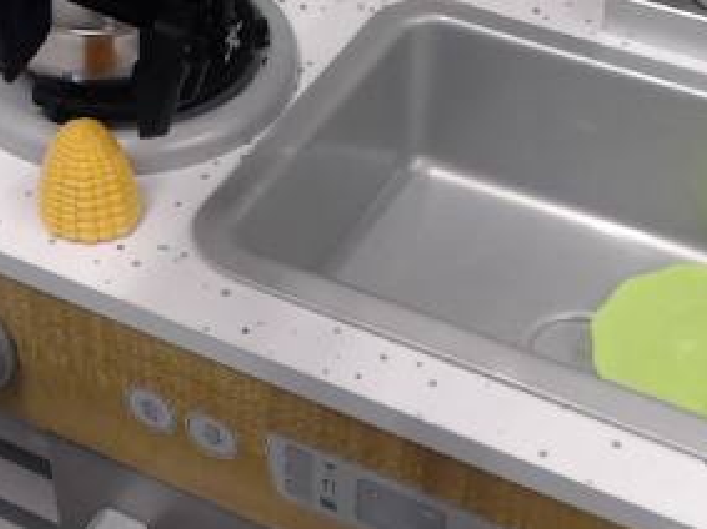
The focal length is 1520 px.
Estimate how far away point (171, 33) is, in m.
0.47
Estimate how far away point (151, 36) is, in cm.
46.9
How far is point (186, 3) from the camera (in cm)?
46.8
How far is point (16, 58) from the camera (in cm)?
51.8
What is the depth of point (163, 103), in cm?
49.1
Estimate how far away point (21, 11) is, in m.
0.51
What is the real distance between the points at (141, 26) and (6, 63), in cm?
5.8
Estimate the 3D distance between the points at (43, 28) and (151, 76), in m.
0.07
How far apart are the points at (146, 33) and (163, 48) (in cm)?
0.7
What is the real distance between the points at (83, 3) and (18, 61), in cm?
4.5
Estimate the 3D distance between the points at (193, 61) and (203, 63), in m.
0.02
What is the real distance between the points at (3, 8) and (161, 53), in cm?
6.0
